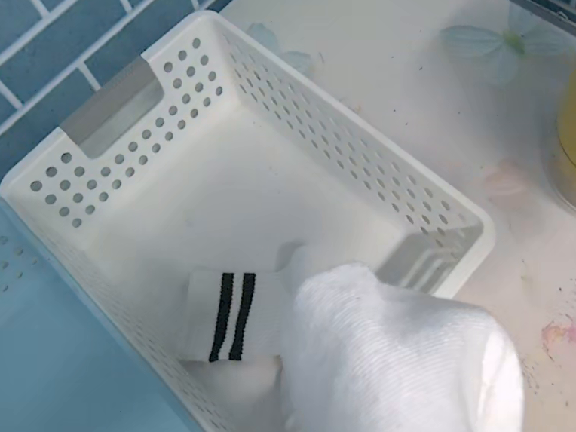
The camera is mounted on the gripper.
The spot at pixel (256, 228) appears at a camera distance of 43 cm.
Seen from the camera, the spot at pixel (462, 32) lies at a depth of 49 cm.
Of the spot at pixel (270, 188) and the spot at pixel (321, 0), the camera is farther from the spot at pixel (321, 0).
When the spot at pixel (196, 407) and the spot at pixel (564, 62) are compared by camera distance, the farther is the spot at pixel (564, 62).
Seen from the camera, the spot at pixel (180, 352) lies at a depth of 39 cm.
